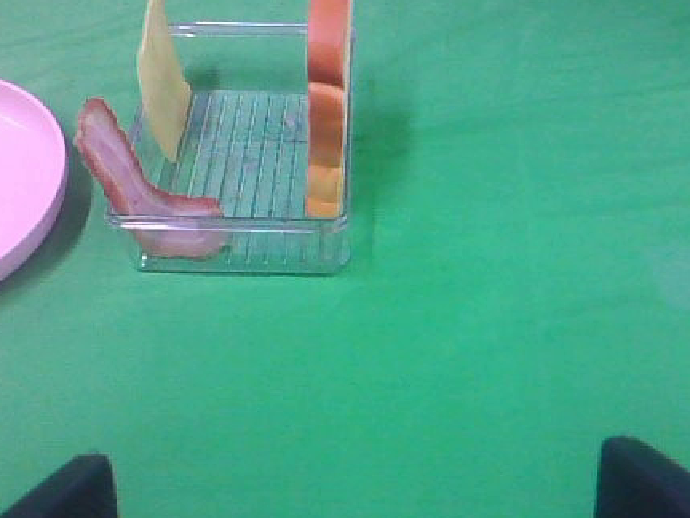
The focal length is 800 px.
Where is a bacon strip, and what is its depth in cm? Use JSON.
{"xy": [103, 146], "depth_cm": 43.1}
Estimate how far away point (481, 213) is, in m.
0.504
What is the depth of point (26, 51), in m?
0.607
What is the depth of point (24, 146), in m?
0.525
